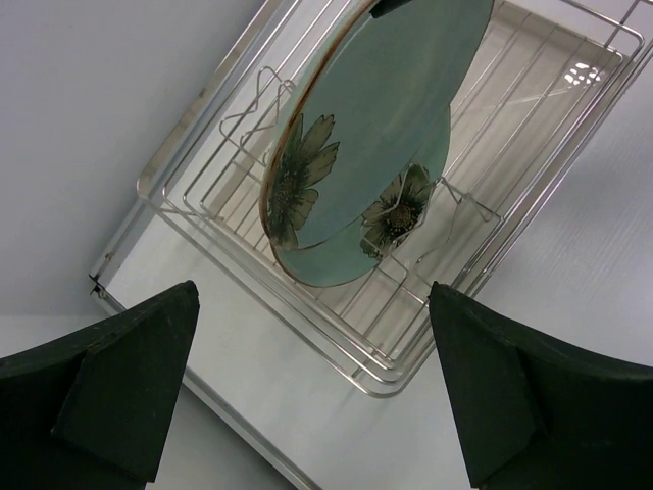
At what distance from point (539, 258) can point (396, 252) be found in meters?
0.15

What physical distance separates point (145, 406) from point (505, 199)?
38.7cm

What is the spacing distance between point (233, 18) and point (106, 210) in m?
0.32

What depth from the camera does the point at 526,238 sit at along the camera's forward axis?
0.41 metres

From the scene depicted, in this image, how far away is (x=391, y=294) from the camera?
41.7cm

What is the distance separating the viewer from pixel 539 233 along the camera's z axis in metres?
0.41

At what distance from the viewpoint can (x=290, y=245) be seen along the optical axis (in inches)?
10.69

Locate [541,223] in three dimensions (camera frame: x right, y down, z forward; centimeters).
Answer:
(21.9, -2.3, 41.4)

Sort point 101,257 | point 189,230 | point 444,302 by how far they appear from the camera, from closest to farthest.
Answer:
point 444,302 → point 189,230 → point 101,257

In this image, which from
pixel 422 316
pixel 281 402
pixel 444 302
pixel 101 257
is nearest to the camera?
pixel 444 302

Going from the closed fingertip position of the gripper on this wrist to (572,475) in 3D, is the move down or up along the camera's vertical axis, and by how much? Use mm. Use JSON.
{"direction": "down", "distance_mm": 21}

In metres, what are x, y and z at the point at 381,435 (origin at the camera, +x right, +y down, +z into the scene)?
(0.054, 0.201, 0.421)

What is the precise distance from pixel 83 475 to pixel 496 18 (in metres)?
0.52

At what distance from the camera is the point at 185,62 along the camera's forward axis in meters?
0.53

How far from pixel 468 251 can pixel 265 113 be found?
274 mm

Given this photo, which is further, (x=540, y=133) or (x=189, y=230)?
(x=189, y=230)

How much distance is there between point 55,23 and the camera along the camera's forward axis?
0.39 meters

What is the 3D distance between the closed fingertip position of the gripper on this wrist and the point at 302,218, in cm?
11.9

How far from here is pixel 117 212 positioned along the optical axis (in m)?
0.57

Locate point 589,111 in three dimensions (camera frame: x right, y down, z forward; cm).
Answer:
(25.3, -13.0, 38.6)

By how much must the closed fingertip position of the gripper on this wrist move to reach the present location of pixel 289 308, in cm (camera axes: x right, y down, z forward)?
(-4.1, 5.5, 31.4)

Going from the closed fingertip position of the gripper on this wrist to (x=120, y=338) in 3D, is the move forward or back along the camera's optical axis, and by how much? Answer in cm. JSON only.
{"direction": "back", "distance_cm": 5.3}

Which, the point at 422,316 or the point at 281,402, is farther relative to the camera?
the point at 281,402

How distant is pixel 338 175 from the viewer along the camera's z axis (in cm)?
25.6

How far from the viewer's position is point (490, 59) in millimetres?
442

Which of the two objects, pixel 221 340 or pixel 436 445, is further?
pixel 221 340

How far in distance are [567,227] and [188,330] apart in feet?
1.31
